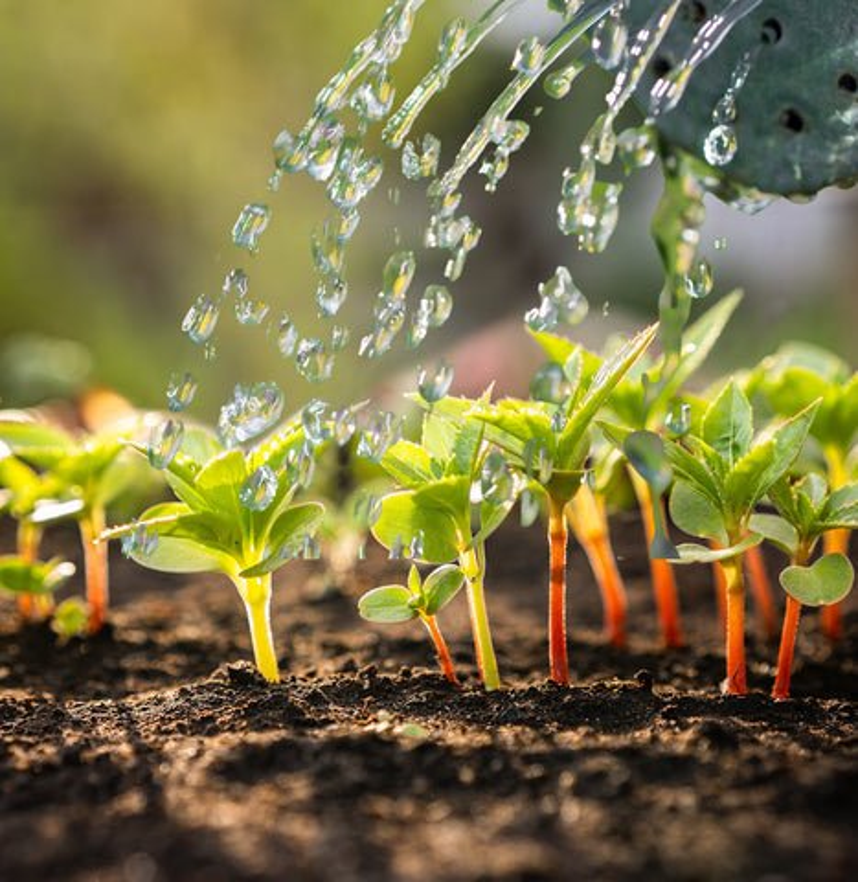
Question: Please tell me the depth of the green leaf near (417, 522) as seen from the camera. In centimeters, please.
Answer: 29.6 centimeters

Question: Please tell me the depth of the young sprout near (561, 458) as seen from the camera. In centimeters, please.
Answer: 29.3 centimeters

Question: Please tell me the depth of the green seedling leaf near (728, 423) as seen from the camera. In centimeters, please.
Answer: 31.1 centimeters

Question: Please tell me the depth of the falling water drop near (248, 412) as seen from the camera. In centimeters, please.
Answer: 30.3 centimeters

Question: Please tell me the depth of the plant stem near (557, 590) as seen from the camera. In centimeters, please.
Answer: 30.4 centimeters

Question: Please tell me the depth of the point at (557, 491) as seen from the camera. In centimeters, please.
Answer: 29.5 centimeters

